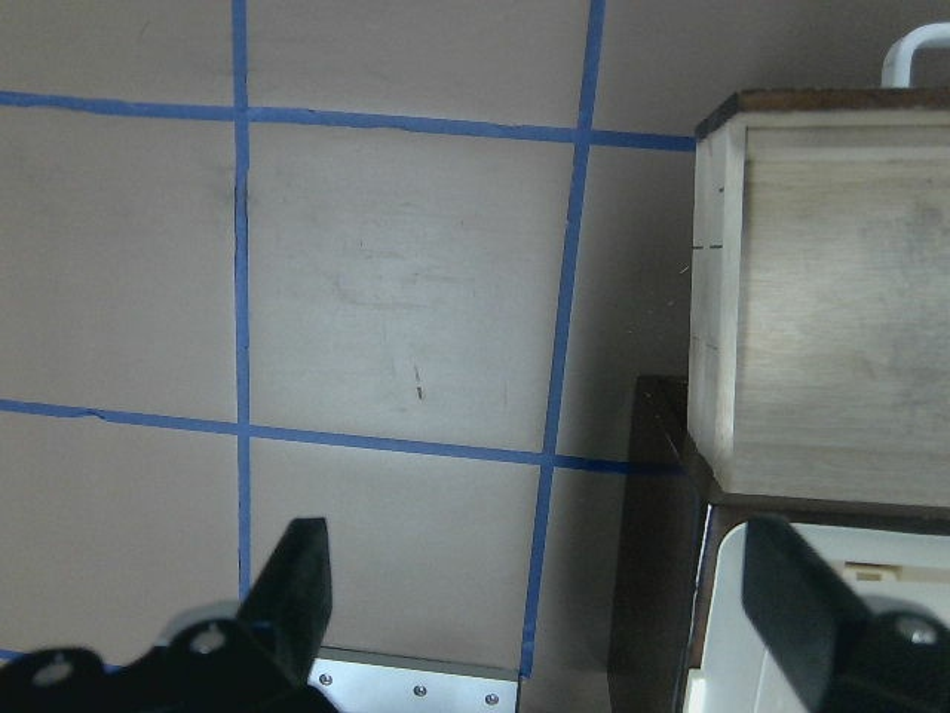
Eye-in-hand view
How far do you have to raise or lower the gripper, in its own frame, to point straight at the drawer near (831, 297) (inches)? 1.0in up
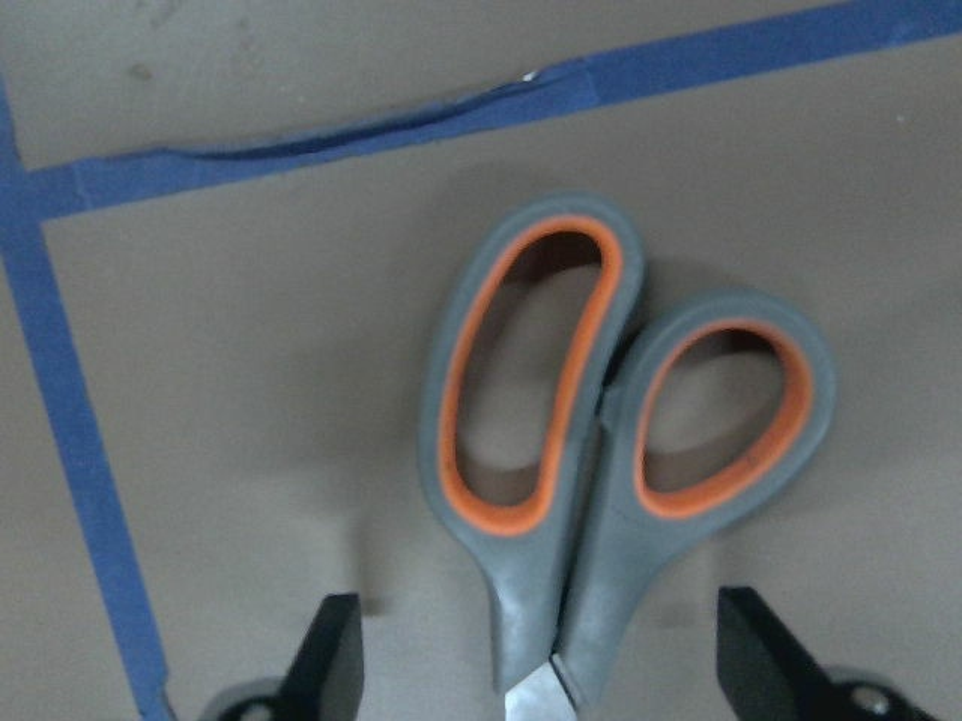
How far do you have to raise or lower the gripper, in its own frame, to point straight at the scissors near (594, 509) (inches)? 1.2in up
